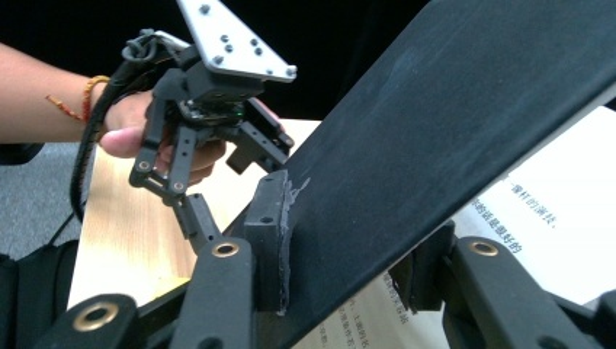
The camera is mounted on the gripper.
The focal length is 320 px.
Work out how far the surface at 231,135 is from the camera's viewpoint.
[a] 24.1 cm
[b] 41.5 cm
a
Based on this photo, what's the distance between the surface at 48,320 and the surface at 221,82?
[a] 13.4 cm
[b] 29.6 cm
b
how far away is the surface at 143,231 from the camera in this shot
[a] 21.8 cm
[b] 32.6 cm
b
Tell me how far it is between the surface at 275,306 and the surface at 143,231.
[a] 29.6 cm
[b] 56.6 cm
a
